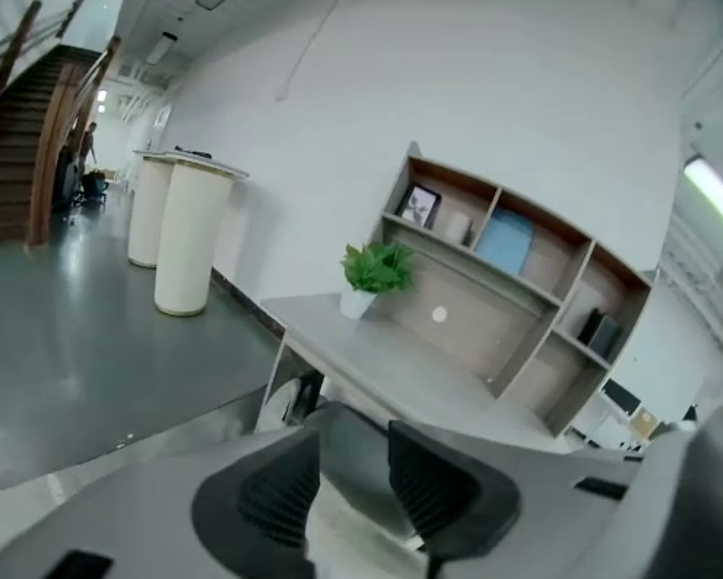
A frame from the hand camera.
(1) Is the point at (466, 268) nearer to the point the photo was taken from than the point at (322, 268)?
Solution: Yes
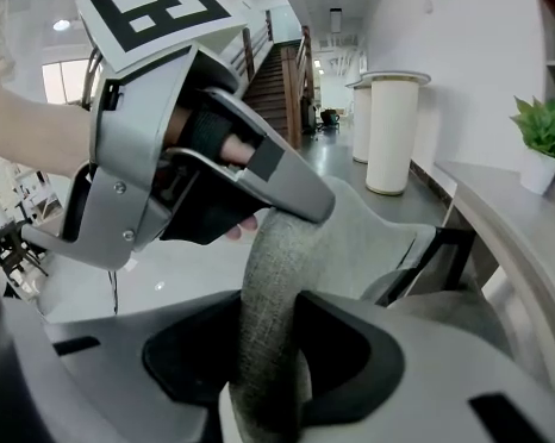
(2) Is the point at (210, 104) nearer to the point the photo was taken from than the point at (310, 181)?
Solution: Yes
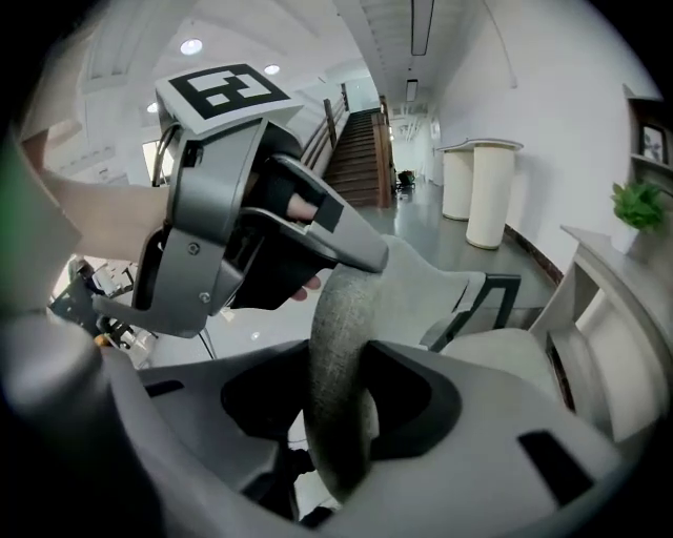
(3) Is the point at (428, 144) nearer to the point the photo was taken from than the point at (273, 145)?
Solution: No
